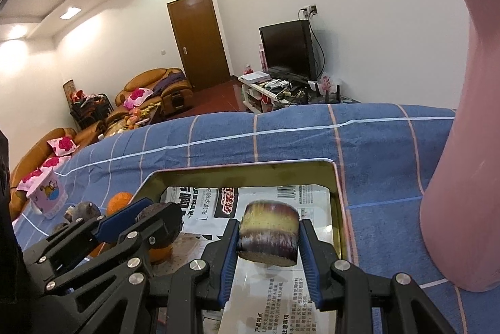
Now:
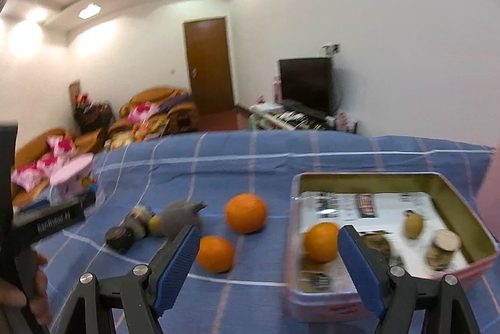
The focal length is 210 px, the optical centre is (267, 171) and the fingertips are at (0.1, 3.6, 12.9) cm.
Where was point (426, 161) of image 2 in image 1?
[333, 139]
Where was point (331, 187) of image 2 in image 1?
[200, 180]
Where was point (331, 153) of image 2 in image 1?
[203, 141]
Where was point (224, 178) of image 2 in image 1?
[127, 174]
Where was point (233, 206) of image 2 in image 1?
[112, 204]
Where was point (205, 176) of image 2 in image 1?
[118, 174]
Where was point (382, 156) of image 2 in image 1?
[262, 137]
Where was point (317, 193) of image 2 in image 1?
[181, 188]
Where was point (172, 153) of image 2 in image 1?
[100, 155]
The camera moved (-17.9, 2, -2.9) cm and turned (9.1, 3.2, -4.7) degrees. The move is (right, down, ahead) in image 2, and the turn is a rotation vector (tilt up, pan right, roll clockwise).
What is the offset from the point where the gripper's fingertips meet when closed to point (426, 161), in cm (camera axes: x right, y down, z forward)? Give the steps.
Same point in image 1: (333, 139)
Lens distortion: too large to triangulate
Estimated depth ≈ 24.6 cm
Right of the camera ≈ 23.8 cm
Down from the camera ≈ -1.4 cm
From the fingertips = (right, down, depth) - fingertips = (23.8, -1.4, 24.6) - (0.1, 3.6, 12.9) = (23.7, -5.0, 11.7) cm
Would closing now pinch that exact spot? no
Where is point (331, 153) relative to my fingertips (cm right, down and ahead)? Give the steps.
Same point in image 1: (203, 141)
Lens distortion: small
Corrected for the turn = (203, 141) rotated by (-9.1, -3.2, 4.7) degrees = (192, 169)
Shift in x = 192 - 331 = -139 px
Pixels from centre = 192 - 267 = -75 px
Depth = (focal length × move right - pixels from centre × move ahead) / shift = (210 × (-17.9) - (-75) × (-2.9)) / (-139) = (-3759 - 217.5) / (-139) = -3976.5 / (-139) = 28.6 cm
Right of the camera ≈ 9.1 cm
Down from the camera ≈ -2.5 cm
From the fingertips = (right, down, depth) - fingertips = (9.1, -2.5, 28.6) - (0.1, 3.6, 12.9) = (9.0, -6.1, 15.7) cm
Would closing now pinch that exact spot? no
